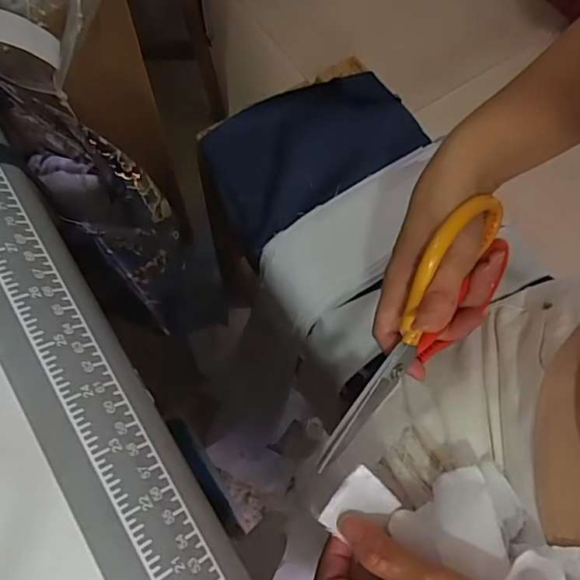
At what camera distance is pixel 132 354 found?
0.858 metres

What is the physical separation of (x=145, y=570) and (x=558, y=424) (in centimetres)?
23.6

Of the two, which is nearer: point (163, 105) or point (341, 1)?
point (163, 105)

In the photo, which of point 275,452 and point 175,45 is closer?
point 275,452

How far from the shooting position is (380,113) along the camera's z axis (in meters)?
0.609

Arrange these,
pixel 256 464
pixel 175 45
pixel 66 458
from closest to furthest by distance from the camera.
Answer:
pixel 66 458 → pixel 256 464 → pixel 175 45

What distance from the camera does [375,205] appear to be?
55.7cm

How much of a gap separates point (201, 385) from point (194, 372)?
24 mm

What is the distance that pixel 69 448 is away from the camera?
0.205 m

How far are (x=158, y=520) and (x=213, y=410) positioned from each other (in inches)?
27.44

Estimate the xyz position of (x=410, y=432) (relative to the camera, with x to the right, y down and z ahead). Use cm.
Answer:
(8.3, 9.8, 36.4)

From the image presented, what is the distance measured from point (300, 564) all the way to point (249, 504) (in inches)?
22.36

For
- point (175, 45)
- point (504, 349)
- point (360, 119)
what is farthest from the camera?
point (175, 45)

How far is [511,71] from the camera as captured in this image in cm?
121.4

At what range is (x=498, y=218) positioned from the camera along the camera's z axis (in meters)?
0.334

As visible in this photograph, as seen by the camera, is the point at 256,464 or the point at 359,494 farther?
the point at 256,464

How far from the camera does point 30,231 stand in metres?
0.250

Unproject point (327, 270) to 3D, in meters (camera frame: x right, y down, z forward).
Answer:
(0.038, -0.020, 0.540)

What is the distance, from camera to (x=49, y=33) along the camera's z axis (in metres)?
0.498

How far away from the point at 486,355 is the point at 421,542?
136mm

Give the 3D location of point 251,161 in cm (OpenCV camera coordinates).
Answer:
(-4.3, -14.2, 58.5)

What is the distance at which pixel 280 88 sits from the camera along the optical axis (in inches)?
55.26
